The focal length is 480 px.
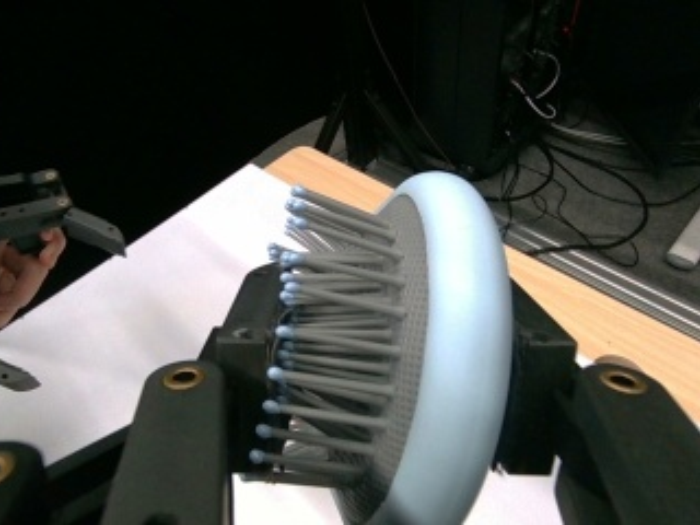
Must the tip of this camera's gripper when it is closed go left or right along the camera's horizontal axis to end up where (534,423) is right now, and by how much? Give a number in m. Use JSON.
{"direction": "right", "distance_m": 0.026}

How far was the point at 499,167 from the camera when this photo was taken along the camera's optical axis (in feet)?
5.449

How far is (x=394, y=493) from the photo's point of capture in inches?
2.80

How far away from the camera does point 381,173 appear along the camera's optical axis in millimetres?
1759

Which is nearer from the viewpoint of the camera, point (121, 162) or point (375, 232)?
point (375, 232)

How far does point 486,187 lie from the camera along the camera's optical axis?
1.648 m

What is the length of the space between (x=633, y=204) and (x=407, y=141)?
0.730 metres

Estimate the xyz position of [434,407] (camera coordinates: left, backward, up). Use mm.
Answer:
(-12, -68, -21)

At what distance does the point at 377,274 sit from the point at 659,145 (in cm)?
158.2

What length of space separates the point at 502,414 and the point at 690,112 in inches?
58.39

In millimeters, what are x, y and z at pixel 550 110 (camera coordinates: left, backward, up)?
(-669, -1626, 510)

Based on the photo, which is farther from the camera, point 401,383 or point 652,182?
point 652,182

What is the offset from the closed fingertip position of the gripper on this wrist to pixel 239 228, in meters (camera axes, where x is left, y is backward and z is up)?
(0.152, -0.521, 0.052)

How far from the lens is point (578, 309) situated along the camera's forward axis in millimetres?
519

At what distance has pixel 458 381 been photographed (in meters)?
0.067

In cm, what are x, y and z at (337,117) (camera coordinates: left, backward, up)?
(4.1, -155.8, 47.6)

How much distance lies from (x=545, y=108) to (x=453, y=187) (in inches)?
68.12

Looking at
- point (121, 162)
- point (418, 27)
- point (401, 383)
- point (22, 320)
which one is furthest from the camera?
point (418, 27)

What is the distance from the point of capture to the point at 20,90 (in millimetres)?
987

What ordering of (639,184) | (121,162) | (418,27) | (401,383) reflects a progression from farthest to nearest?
(639,184) → (418,27) → (121,162) → (401,383)

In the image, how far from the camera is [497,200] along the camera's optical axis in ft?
5.249

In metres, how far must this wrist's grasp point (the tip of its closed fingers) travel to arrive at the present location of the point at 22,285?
0.311

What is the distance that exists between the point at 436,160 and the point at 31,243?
4.932 feet

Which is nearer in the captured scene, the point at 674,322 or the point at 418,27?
the point at 674,322

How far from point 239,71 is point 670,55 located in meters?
1.146

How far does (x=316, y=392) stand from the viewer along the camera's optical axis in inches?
3.11

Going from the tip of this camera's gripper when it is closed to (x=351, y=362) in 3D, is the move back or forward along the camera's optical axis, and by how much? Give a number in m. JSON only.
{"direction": "back", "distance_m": 0.035}
